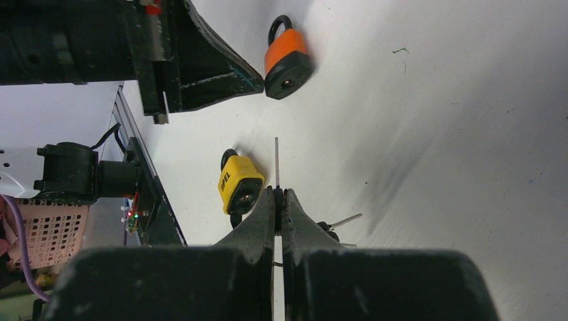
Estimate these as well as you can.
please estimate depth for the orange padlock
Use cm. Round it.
22 centimeters

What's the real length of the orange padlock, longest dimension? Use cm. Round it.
7 centimeters

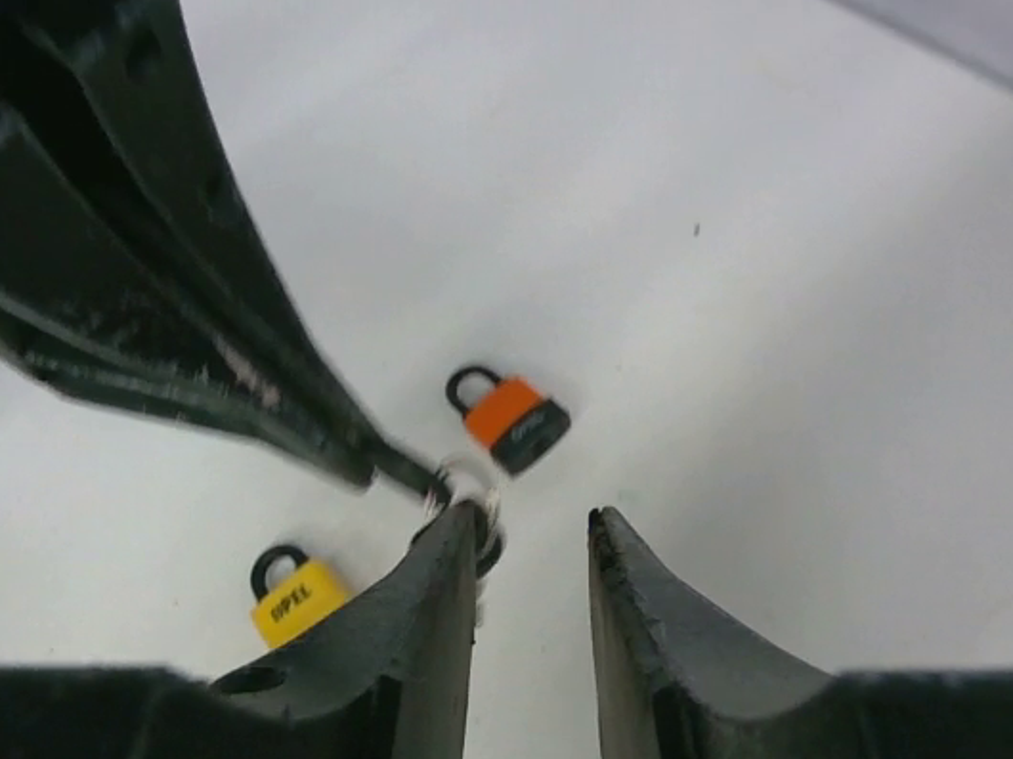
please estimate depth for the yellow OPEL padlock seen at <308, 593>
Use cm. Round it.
41 centimeters

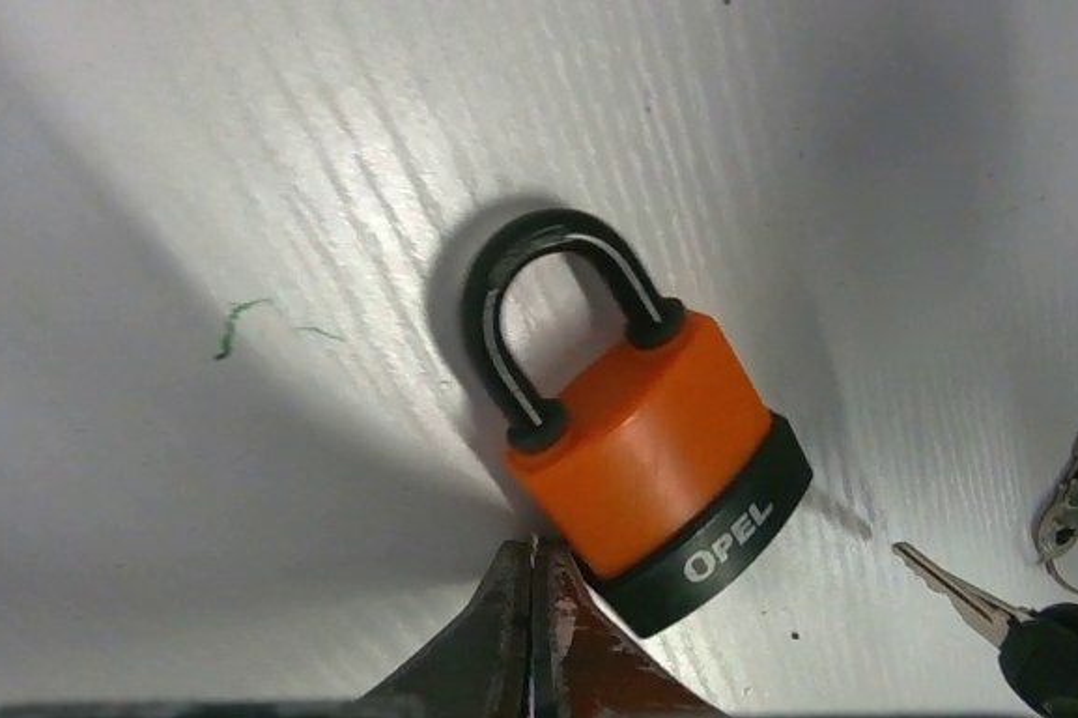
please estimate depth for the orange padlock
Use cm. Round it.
13 centimeters

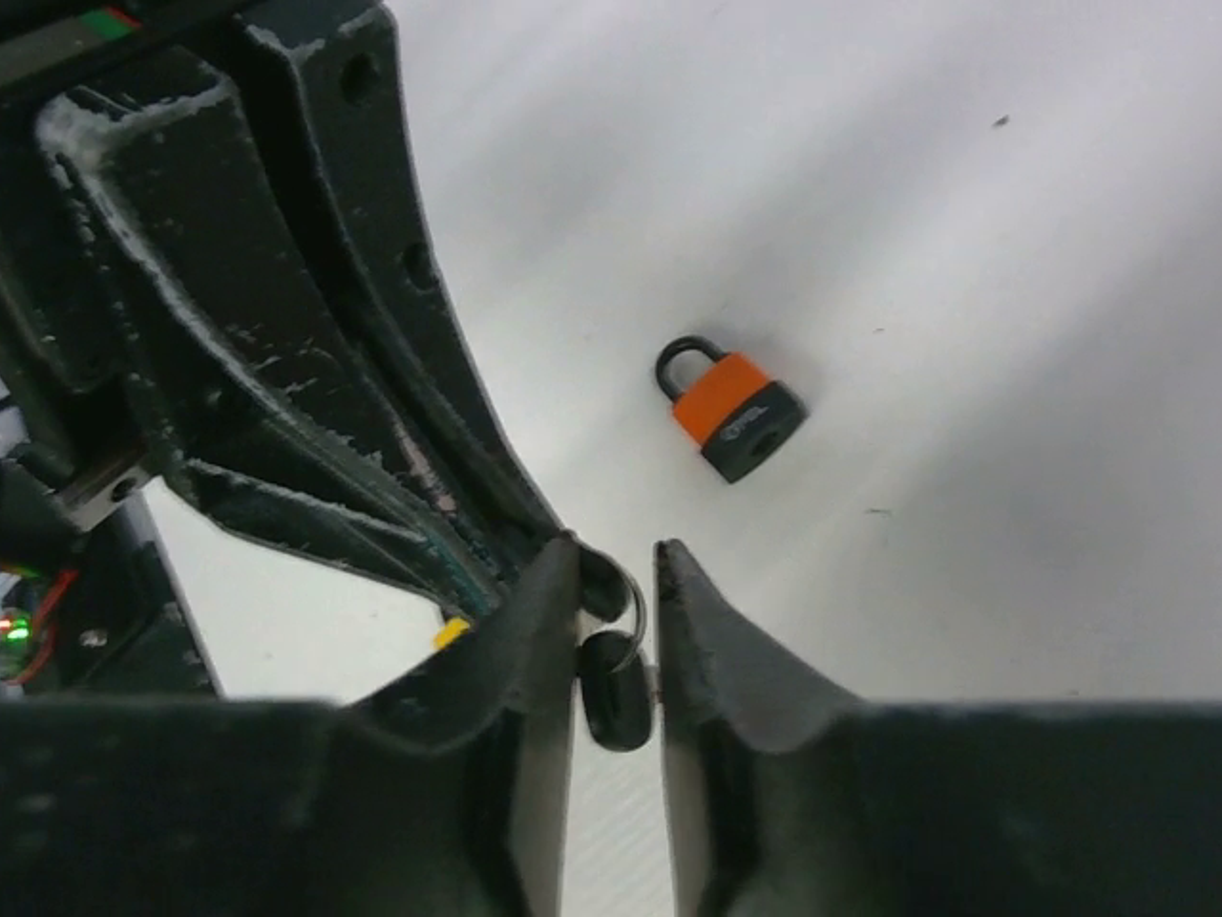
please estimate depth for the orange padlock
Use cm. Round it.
34 centimeters

